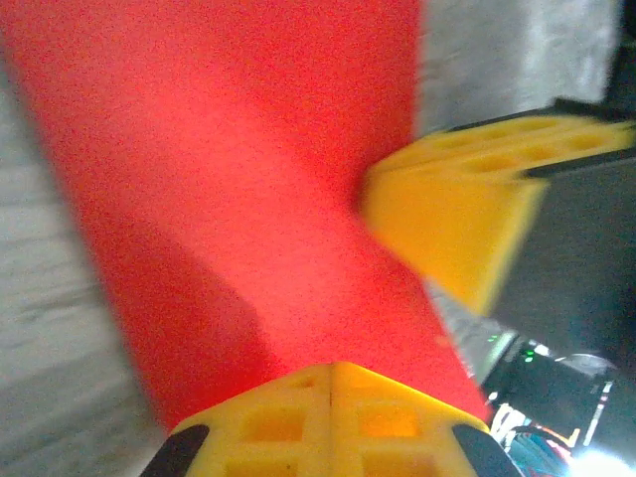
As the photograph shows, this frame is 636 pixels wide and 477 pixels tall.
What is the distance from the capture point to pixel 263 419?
0.07m

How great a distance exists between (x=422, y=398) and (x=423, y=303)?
99 mm

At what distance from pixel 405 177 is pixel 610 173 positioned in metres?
0.04

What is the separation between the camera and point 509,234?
0.272ft

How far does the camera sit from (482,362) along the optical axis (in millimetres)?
303

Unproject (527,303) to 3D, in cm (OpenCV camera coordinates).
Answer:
(4.8, 1.5, 9.2)

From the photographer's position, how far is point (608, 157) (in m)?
0.08

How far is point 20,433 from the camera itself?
2.36 inches

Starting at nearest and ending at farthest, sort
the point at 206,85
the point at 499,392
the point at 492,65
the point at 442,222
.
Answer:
1. the point at 206,85
2. the point at 442,222
3. the point at 492,65
4. the point at 499,392

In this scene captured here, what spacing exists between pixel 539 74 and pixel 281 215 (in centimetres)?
16.7

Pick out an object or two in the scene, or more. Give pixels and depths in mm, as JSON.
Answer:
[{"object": "paper", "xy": [239, 179], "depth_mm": 76}]

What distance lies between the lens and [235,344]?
0.09 m

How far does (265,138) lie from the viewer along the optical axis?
0.253 ft

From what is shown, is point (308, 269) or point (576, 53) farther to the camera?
point (576, 53)

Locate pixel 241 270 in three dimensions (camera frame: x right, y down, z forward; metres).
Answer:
(-0.017, 0.007, 0.084)

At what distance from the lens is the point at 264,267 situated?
89mm

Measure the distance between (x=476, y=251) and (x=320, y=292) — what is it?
4.3 cm

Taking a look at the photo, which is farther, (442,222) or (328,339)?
(328,339)
